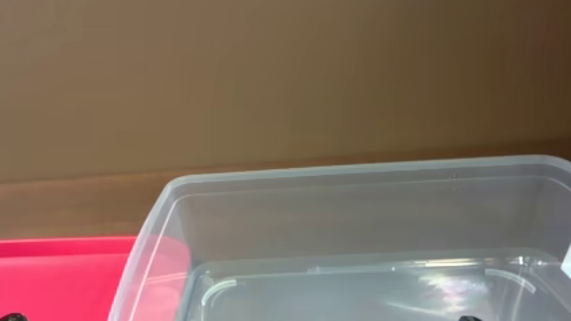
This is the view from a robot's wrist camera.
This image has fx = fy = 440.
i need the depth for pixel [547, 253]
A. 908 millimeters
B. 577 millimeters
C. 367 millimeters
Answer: C.
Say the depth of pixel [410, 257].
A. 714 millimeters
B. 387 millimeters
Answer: B.
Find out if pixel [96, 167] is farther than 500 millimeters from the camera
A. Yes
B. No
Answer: A.
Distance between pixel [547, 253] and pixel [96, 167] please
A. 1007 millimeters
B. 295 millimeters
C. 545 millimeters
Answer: C.
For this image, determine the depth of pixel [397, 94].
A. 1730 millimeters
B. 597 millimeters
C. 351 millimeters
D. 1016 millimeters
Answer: B.
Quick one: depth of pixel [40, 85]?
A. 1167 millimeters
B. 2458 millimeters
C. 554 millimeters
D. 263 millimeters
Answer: C.
